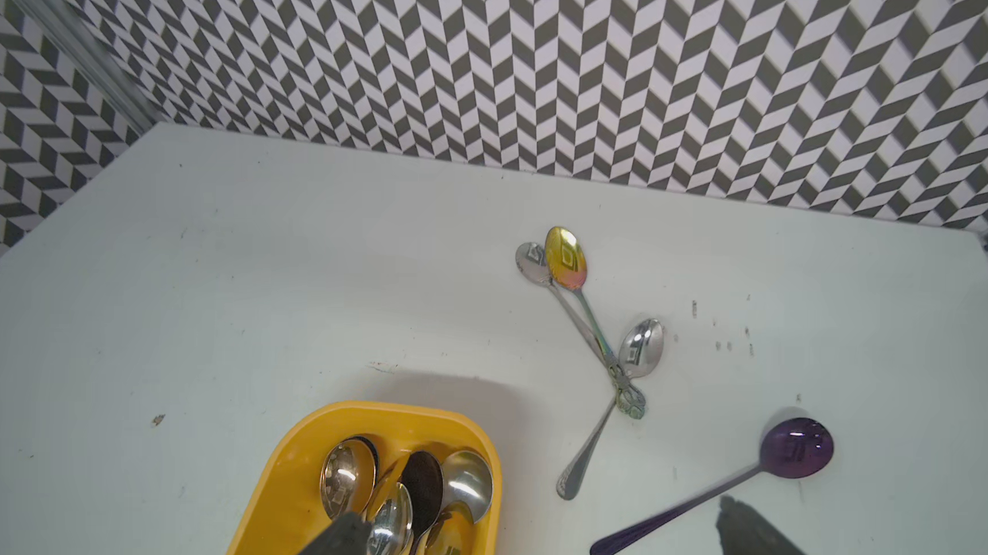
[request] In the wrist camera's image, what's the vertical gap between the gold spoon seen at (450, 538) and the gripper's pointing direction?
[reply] Down by 0.187 meters.
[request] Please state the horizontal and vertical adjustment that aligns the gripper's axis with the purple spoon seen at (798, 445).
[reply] Right by 0.226 meters, then down by 0.149 meters.
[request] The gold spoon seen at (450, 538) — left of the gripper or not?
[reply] Yes.
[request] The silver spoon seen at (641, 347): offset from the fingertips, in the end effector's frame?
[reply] Right by 0.117 meters, then down by 0.111 meters, then forward by 0.243 meters.
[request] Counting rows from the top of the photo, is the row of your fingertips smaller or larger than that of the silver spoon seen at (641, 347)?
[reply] Larger.
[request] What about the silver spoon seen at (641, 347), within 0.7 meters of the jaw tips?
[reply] Yes.
